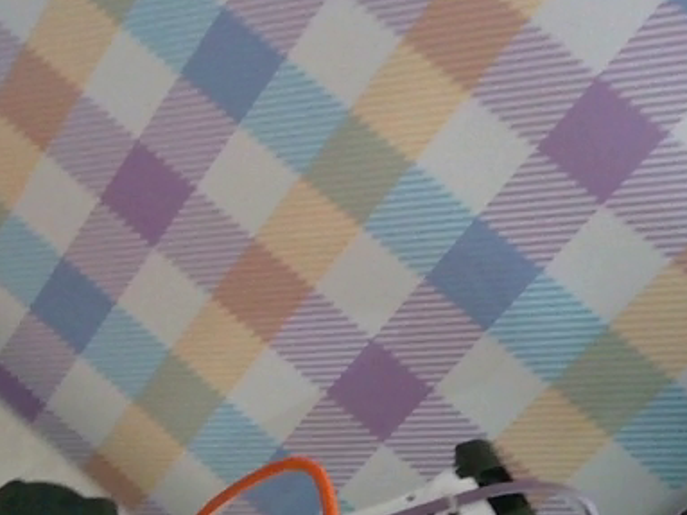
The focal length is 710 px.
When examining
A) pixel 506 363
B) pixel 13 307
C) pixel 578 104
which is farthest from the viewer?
pixel 13 307

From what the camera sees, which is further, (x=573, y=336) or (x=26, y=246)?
(x=26, y=246)

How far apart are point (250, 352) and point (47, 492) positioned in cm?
47.4

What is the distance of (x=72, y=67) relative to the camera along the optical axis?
81.7 centimetres

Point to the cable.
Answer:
(212, 505)

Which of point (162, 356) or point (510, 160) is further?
point (162, 356)

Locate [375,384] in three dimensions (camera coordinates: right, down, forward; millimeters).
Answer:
(37, 144, 789)

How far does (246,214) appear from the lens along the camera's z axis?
2.610 feet

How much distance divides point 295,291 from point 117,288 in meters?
0.222

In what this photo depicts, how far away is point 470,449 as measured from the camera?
18.33 inches

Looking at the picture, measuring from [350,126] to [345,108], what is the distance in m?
0.019

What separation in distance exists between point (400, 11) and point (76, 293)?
496 mm

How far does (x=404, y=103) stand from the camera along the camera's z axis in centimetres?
74.3

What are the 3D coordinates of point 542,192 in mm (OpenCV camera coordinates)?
(202, -64, 726)

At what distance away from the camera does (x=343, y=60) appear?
2.462 feet

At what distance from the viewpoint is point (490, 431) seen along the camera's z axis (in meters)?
0.769

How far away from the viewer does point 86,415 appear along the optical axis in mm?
871

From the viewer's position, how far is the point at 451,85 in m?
0.731
